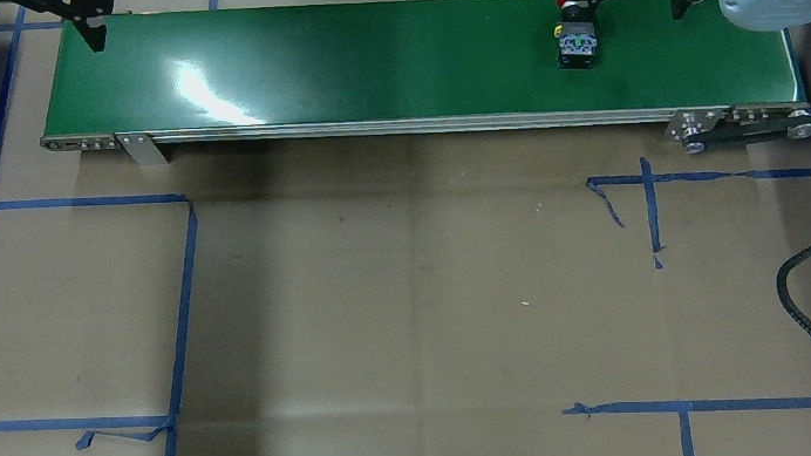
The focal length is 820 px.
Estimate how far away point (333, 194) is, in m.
0.89
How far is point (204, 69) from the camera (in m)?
0.88
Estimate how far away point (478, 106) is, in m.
0.84
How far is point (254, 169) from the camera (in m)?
0.91
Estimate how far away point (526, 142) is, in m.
0.90
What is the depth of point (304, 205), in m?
0.88
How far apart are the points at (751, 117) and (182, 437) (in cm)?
65.2
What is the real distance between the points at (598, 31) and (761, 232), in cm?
26.7
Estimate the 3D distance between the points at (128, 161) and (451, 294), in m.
0.39
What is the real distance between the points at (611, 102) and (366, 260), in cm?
29.9
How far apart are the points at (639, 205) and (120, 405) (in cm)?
56.5
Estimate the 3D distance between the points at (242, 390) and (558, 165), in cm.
40.6
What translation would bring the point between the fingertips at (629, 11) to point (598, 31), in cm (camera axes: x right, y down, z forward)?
-2.0, 1.0, 4.6
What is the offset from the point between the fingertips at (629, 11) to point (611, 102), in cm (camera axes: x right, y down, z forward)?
-1.4, 8.9, 2.0
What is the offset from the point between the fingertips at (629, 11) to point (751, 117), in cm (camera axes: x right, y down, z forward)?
13.0, 10.4, 2.1
